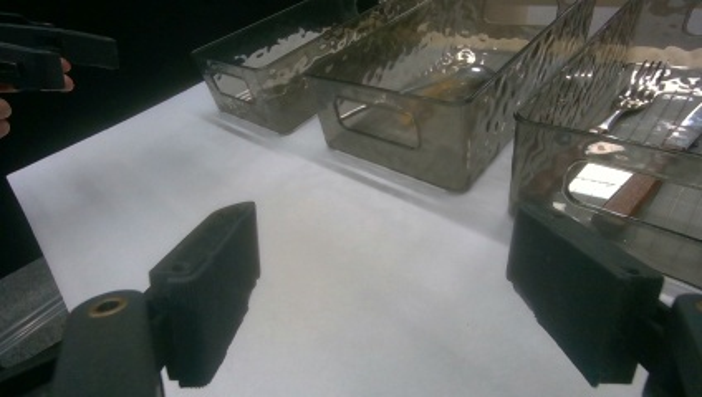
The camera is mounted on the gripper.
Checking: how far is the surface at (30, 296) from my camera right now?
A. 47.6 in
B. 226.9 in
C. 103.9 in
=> A
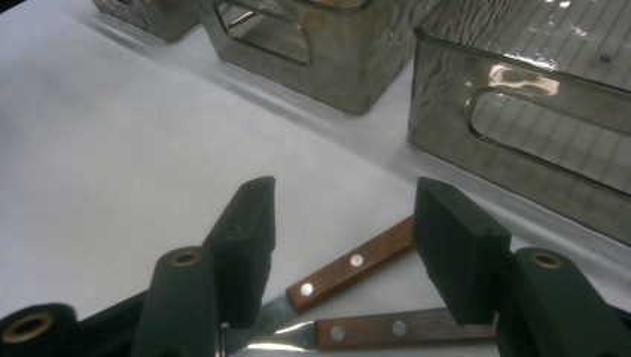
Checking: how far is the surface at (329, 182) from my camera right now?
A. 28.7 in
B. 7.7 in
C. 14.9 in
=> B
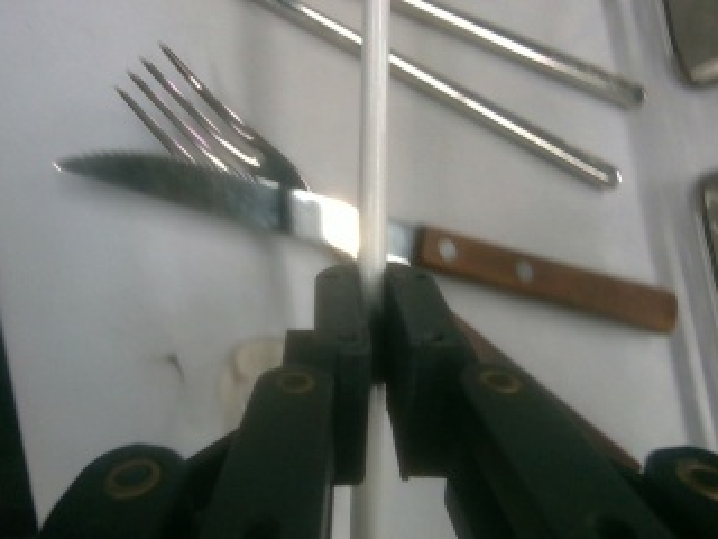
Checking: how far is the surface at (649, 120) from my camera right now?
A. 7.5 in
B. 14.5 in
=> A
